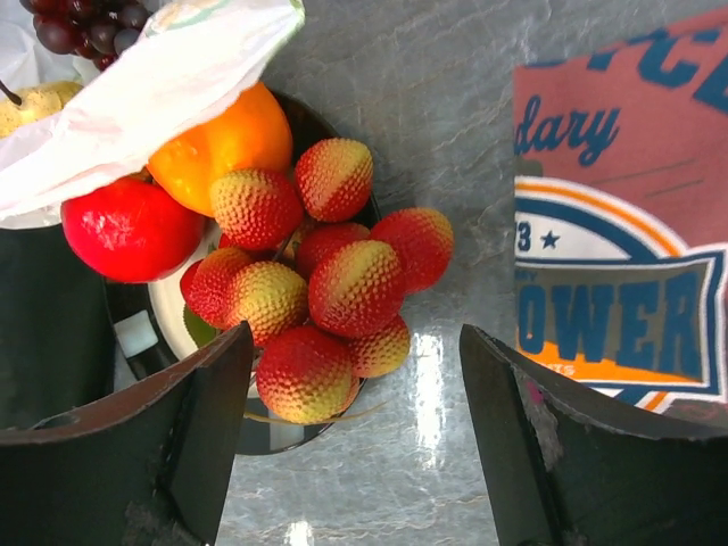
gripper tip distance to the orange at (248, 135)	11.3 cm
claw tip to the red apple at (132, 233) distance	15.9 cm
claw tip to the plastic bag at (200, 51) distance	11.4 cm
